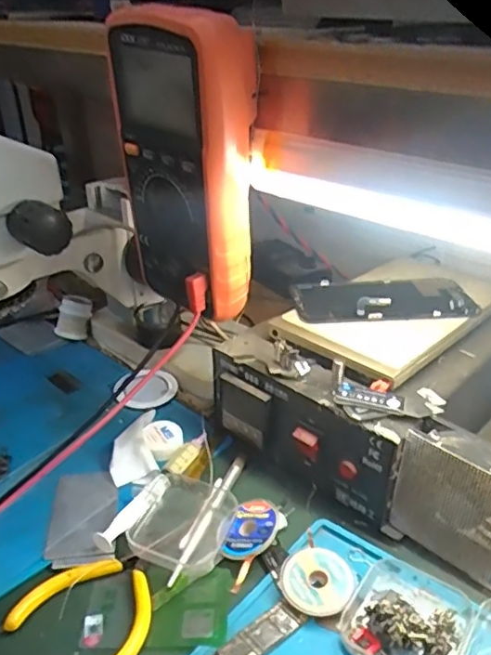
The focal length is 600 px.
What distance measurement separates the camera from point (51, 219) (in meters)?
0.398

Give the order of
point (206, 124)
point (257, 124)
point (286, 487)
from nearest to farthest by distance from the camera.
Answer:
point (206, 124) → point (257, 124) → point (286, 487)

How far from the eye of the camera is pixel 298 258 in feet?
2.316

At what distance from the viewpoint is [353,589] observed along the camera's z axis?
353 mm

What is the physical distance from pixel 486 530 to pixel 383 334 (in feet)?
0.521

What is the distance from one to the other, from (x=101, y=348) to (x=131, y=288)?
143 millimetres

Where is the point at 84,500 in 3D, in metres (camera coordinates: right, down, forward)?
(-0.114, 0.123, 0.426)

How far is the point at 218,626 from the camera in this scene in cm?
34.6

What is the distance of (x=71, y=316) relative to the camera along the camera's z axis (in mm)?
635

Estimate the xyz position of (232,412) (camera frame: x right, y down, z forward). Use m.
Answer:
(-0.010, 0.065, 0.465)

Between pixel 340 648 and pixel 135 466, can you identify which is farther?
pixel 135 466

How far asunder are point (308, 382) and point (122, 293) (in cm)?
19.1

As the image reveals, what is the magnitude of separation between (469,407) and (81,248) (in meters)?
0.324

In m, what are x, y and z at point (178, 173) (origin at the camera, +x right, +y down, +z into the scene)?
(-0.040, -0.091, 0.362)

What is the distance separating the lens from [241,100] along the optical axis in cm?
33.5

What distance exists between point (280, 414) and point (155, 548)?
125 millimetres

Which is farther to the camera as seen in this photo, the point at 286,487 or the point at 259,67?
the point at 286,487

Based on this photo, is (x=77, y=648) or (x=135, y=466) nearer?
(x=77, y=648)

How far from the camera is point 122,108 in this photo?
0.372 metres

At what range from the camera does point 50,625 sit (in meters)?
0.348

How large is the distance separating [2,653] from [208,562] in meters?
0.127

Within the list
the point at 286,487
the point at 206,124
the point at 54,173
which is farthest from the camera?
the point at 286,487

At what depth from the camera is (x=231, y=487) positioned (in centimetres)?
44.7
